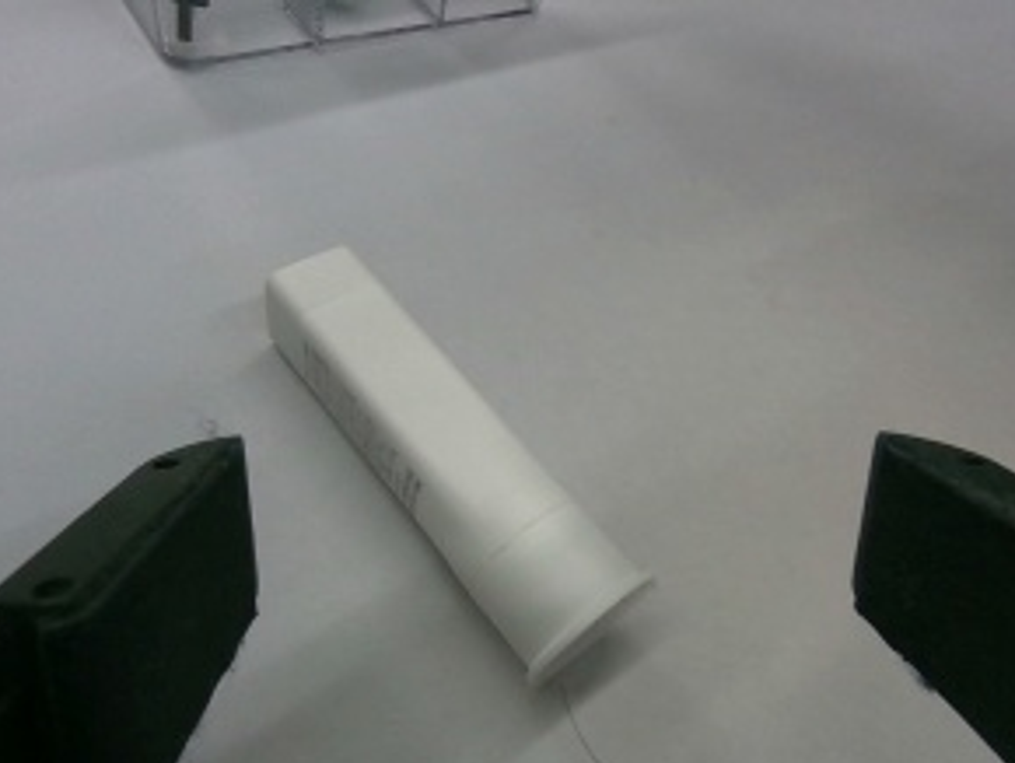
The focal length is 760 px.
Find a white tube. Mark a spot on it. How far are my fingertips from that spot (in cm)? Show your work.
Where the fingertips would meet: pixel (565, 463), depth ≈ 11.2 cm
White tube: pixel (551, 582), depth ≈ 11.8 cm
Forward = object depth − fingertip depth = 11.8 − 11.2 = 0.6 cm
Right of the fingertips ≈ -0.2 cm
Down from the fingertips ≈ 1.9 cm
Straight-line distance = √(forward² + right² + down²) = √(0.6² + (-0.2)² + 1.9²) = 2.0 cm
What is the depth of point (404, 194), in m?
0.192
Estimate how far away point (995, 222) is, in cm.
24.5
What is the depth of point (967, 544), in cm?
7.7
